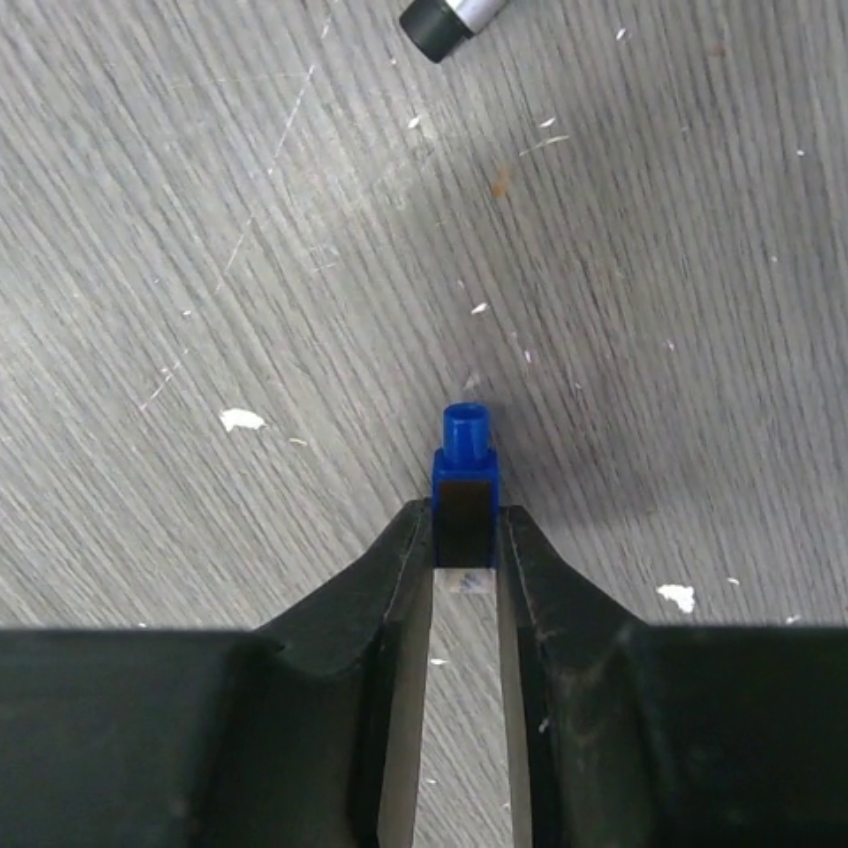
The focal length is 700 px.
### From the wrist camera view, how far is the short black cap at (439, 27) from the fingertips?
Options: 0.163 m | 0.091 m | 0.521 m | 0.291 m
0.091 m

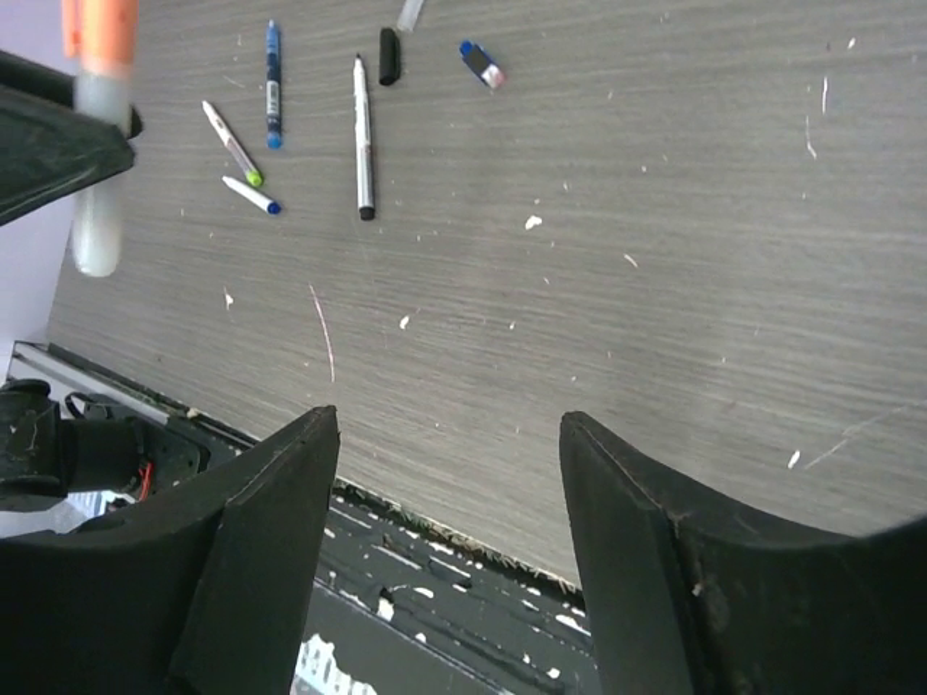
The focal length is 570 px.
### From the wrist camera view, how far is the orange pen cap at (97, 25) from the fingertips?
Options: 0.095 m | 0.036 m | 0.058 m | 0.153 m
0.153 m

